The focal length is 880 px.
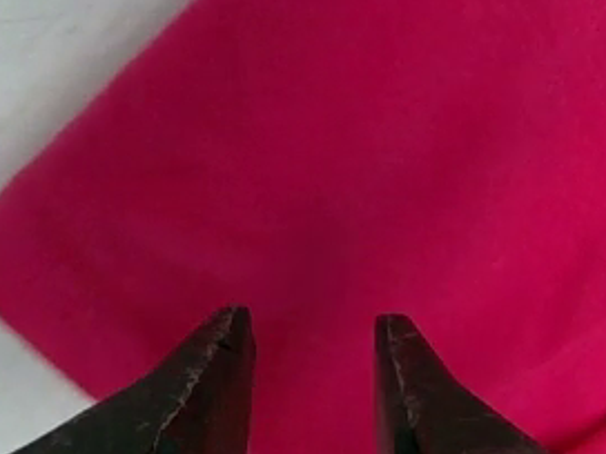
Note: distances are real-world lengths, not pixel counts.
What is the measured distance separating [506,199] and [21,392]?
0.12 metres

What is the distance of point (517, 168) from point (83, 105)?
82 mm

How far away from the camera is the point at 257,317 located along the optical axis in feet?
0.59

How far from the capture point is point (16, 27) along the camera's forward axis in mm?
158

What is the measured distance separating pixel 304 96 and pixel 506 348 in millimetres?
71

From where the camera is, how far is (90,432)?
9.4 cm

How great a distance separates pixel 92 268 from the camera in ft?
0.58

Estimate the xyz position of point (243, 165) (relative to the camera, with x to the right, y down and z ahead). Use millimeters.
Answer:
(-11, -12, 167)

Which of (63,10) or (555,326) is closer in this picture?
(63,10)

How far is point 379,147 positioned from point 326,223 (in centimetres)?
1.9

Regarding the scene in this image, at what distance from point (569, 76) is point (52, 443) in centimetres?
10.9

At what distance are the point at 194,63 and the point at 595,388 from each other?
0.362 feet

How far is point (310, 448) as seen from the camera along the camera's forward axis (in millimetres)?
193

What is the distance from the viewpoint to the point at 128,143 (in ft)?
0.55

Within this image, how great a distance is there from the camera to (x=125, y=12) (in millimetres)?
155

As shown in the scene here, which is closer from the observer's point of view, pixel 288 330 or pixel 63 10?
pixel 63 10

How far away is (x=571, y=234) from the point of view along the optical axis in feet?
0.56

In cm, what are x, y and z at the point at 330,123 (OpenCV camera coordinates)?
(0.5, -1.9, 16.2)

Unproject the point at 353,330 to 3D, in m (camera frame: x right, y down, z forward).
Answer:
(0.011, 0.022, 0.183)

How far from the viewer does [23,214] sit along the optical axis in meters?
0.17
